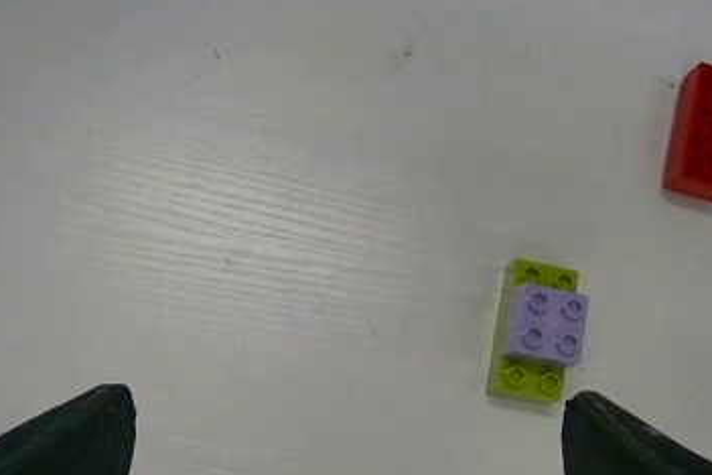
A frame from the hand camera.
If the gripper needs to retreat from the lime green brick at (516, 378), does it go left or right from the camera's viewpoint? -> Left.
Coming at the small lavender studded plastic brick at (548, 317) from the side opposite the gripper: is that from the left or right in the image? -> Right.
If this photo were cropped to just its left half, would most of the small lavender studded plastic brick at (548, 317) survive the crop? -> No.
